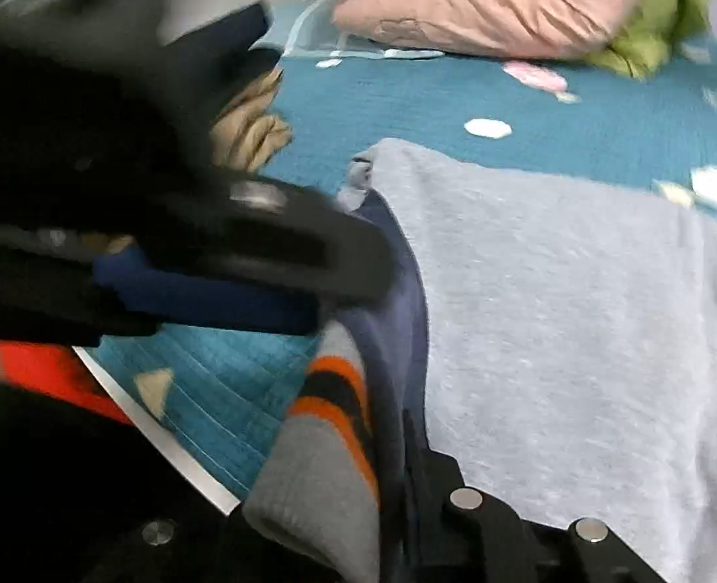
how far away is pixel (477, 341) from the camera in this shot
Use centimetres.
17.9 cm
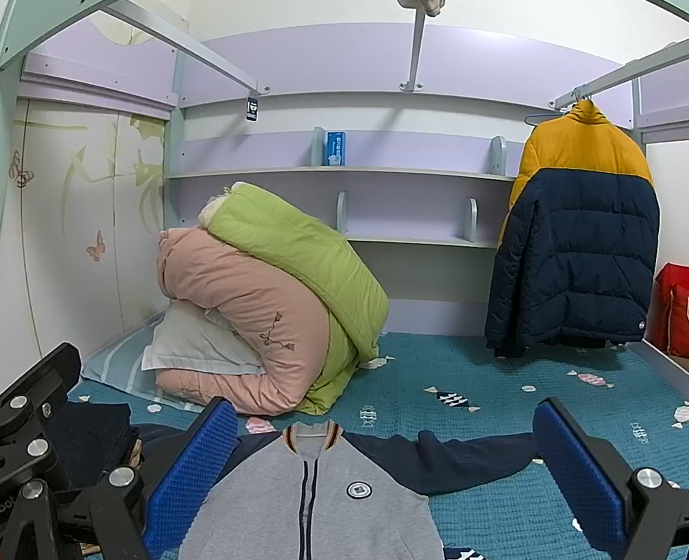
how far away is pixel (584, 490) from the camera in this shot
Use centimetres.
6.7 cm
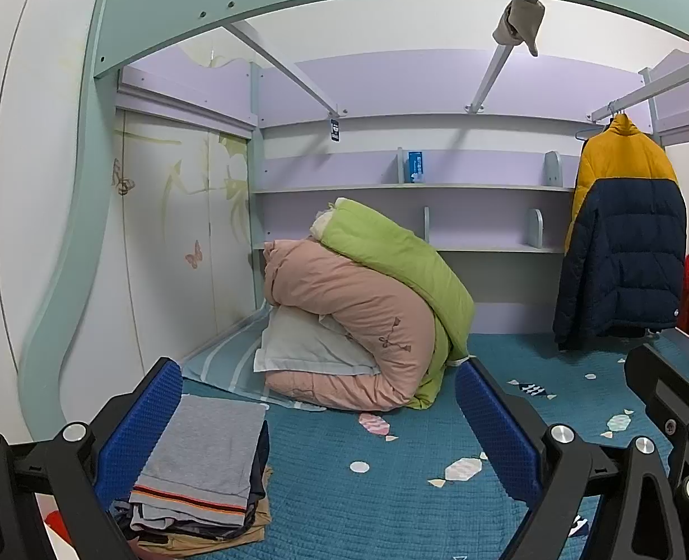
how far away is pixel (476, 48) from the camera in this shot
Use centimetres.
112.8 cm
